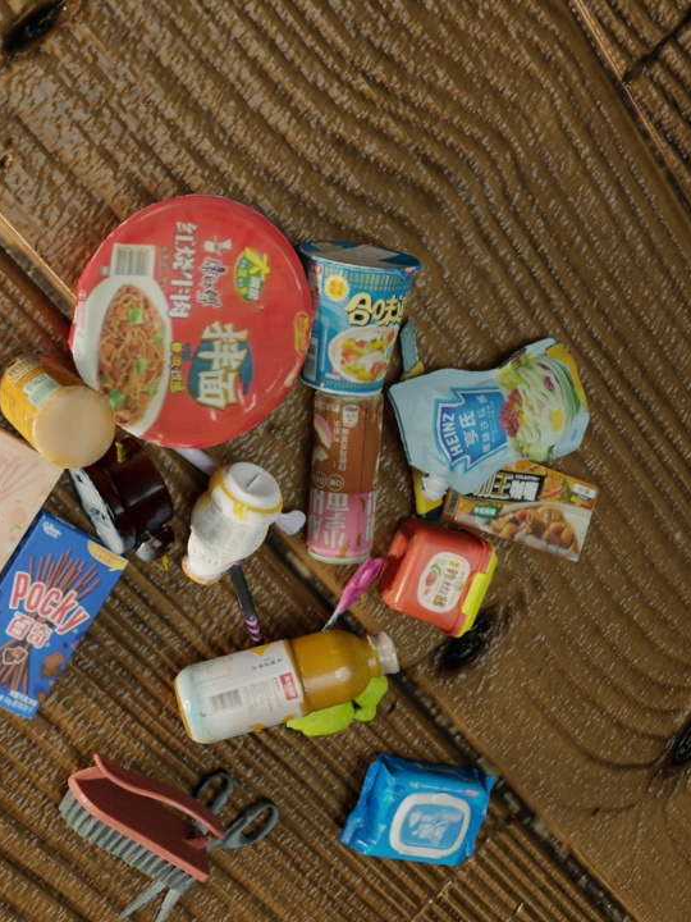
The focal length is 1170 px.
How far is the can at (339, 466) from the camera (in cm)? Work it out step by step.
Opposite edges: (348, 395), (338, 564)
True span parallel to the image plane ≈ 14.4 cm
Span in pixels = sqrt((348 - 338)^2 + (564 - 395)^2) = 169 px
Depth = focal length * true span / span in pixels = 1170 * 14.4 / 169 = 99.7 cm
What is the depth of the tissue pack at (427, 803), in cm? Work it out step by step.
Opposite edges: (357, 800), (482, 821)
True span parallel to the image plane ≈ 12.2 cm
Span in pixels = sqrt((482 - 357)^2 + (821 - 800)^2) = 127 px
Depth = focal length * true span / span in pixels = 1170 * 12.2 / 127 = 112.4 cm
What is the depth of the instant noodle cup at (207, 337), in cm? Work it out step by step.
Opposite edges: (191, 194), (191, 447)
True span parallel to the image plane ≈ 19.6 cm
Span in pixels = 447 - 194 = 253 px
Depth = focal length * true span / span in pixels = 1170 * 19.6 / 253 = 90.6 cm
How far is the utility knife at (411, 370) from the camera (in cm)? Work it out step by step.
Opposite edges: (405, 321), (433, 520)
True span parallel to the image plane ≈ 17.9 cm
Span in pixels = sqrt((433 - 405)^2 + (520 - 321)^2) = 201 px
Depth = focal length * true span / span in pixels = 1170 * 17.9 / 201 = 104.2 cm
